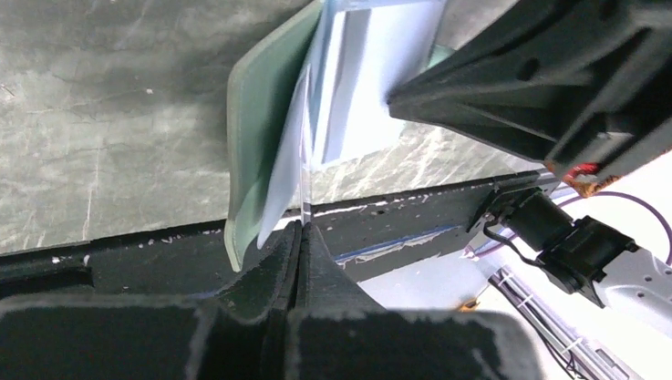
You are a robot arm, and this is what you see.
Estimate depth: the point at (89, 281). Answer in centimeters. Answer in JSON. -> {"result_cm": 19.4}
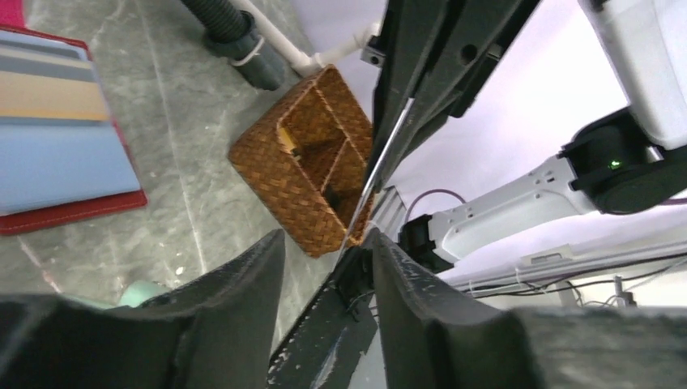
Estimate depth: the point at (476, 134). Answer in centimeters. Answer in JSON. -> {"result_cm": 73.3}
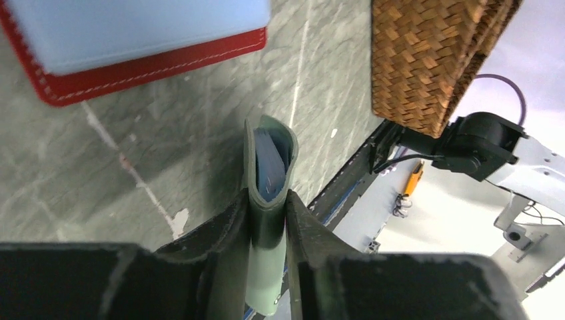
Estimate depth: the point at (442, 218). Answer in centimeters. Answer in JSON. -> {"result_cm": 100.5}
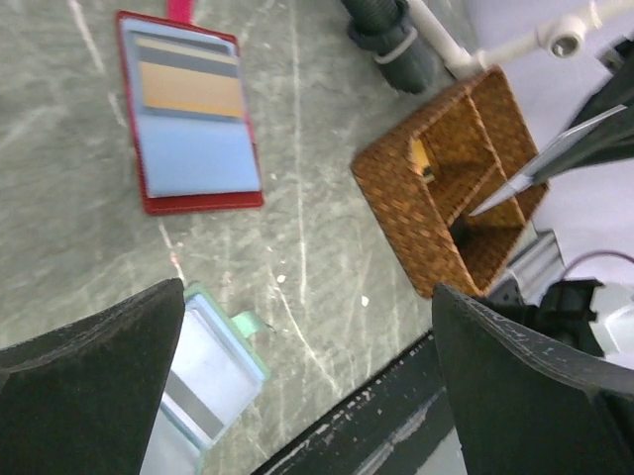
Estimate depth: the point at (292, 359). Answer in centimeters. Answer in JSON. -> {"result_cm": 38.6}
